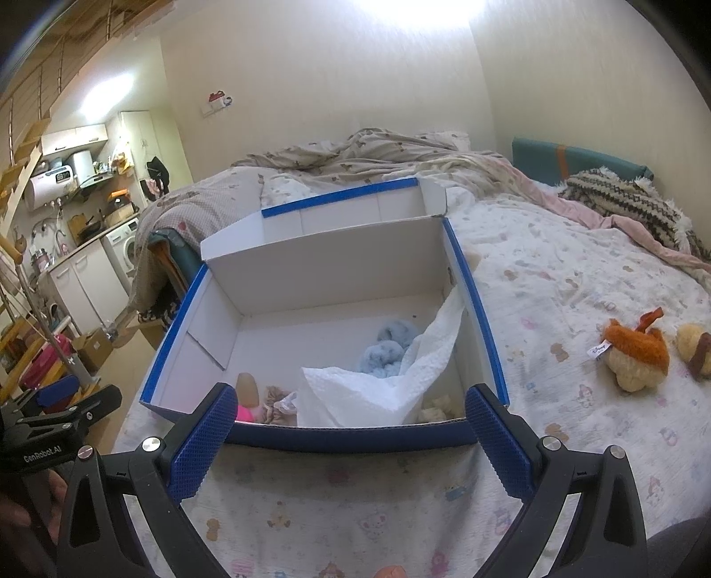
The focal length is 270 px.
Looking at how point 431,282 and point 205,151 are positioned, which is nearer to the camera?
point 431,282

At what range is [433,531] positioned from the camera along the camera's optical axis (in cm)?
16.8

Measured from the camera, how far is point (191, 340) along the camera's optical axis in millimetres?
309

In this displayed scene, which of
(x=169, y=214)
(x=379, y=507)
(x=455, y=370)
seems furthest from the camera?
(x=169, y=214)

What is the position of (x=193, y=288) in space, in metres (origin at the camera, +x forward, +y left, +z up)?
(0.328, 0.218, 0.028)

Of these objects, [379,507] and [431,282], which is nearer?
[379,507]

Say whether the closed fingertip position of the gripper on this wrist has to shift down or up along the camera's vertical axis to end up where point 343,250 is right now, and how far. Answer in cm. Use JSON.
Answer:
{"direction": "up", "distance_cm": 11.0}

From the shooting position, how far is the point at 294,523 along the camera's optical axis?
0.195m

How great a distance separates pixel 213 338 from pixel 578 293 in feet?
1.933

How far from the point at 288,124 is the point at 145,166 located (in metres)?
2.322

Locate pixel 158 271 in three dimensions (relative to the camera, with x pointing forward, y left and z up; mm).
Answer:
(656, 577, 109)

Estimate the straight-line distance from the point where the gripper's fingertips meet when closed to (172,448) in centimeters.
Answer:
8.8

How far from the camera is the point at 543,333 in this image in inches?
12.03

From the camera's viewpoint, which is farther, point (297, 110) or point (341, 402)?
point (297, 110)

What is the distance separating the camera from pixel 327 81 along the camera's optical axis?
125.8cm

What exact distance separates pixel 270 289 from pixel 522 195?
0.944 m

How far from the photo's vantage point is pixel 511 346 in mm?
307

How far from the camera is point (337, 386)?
9.22 inches

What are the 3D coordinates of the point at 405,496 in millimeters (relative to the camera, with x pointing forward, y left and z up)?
(205, -48, -172)

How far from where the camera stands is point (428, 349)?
0.250 metres

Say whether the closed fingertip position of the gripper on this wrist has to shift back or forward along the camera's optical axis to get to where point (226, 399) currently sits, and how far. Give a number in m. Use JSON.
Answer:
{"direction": "back", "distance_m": 0.032}

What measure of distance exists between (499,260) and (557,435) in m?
0.380

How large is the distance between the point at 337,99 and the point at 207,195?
3.848 ft

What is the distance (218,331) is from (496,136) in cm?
197.1

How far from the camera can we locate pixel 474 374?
22.6 cm

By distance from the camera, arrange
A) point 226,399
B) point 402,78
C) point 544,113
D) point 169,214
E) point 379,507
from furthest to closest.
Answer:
point 402,78
point 544,113
point 169,214
point 379,507
point 226,399

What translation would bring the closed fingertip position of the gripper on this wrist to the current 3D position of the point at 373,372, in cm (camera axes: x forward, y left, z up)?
(14.4, -1.9, -2.8)
